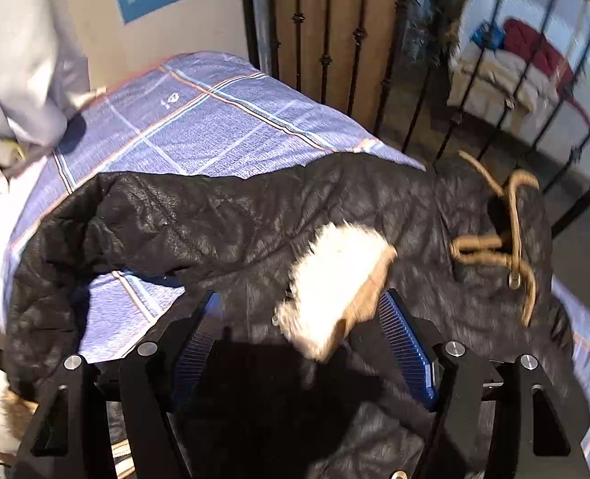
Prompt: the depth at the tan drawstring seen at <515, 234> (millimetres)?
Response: 229 millimetres, roughly.

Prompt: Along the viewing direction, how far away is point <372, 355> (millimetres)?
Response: Estimated at 212 millimetres.

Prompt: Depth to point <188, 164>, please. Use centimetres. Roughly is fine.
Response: Looks like 41 centimetres.

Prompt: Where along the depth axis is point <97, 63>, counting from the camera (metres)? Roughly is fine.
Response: About 0.54 metres from the camera.

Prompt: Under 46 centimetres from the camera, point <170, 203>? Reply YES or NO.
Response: YES

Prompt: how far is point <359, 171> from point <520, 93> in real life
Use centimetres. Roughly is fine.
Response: Roughly 99 centimetres in a straight line.

